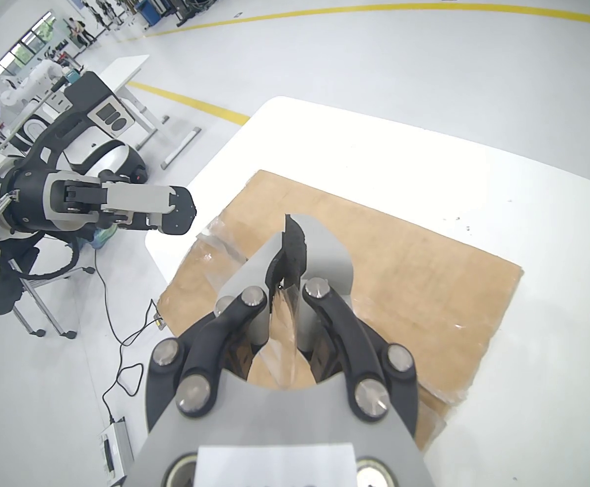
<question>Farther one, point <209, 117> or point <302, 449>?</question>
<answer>point <209, 117></answer>
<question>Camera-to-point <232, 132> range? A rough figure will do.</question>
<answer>about 1.74 m</answer>
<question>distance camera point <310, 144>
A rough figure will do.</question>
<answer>about 0.55 m</answer>
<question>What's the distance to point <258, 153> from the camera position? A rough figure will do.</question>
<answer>about 0.62 m</answer>
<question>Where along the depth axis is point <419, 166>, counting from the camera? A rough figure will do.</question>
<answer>about 0.42 m</answer>
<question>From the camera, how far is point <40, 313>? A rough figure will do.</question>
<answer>about 1.63 m</answer>
